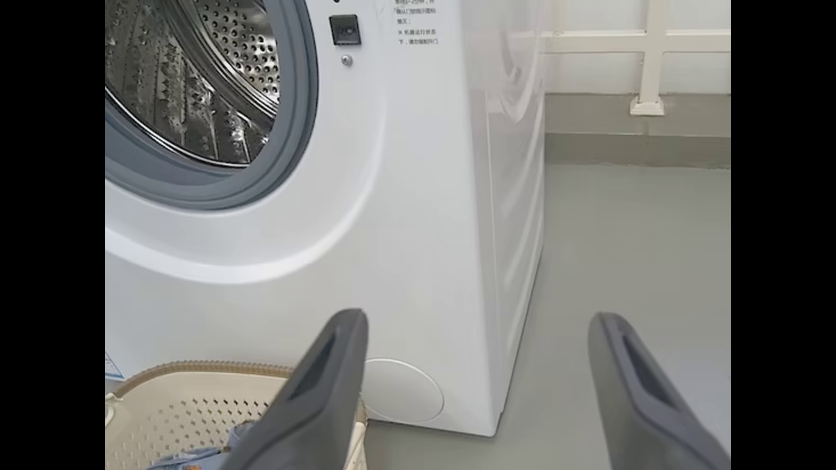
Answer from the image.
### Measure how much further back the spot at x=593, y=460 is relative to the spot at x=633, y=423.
50.2 centimeters

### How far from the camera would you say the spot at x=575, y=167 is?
116.3 centimeters

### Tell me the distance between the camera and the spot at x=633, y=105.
115.2 centimeters

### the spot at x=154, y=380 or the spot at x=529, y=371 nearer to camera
the spot at x=154, y=380

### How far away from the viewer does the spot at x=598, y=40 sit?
108.0 centimeters

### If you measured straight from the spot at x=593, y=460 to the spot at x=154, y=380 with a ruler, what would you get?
46.4 centimeters

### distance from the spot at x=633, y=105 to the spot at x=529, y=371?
70.3 centimeters

